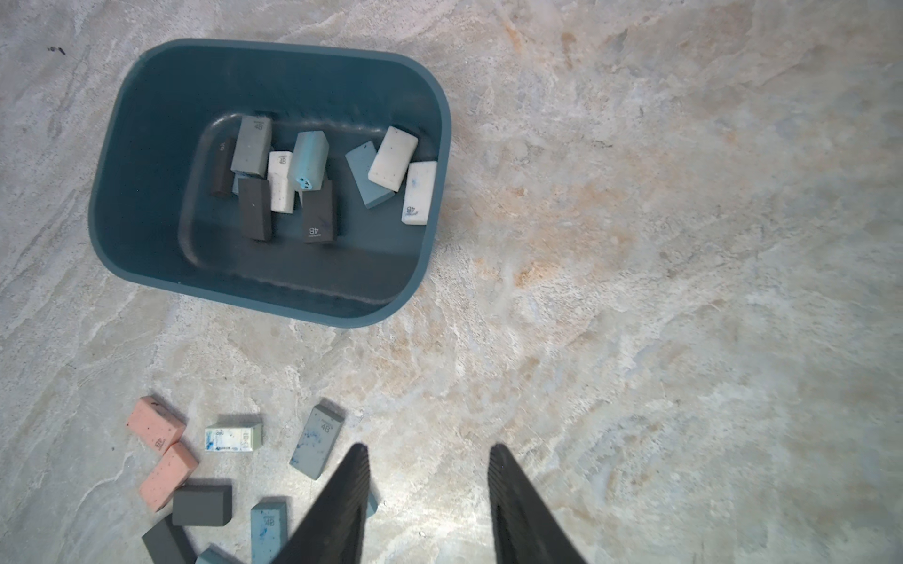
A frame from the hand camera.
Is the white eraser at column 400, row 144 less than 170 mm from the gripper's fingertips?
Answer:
nope
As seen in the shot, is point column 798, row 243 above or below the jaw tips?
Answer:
In the shot, point column 798, row 243 is above the jaw tips.
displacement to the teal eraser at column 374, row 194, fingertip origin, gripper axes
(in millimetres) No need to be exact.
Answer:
Looks like 47 mm to the left, 34 mm up and 187 mm forward.
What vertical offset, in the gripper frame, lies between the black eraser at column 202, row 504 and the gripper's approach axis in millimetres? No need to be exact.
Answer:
Jog 166 mm down.
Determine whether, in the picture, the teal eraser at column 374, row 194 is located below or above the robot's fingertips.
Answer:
In the picture, the teal eraser at column 374, row 194 is above the robot's fingertips.
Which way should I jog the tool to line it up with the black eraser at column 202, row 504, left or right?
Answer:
Left, that's it.
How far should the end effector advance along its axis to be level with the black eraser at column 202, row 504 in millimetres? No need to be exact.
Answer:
Looks like 84 mm.
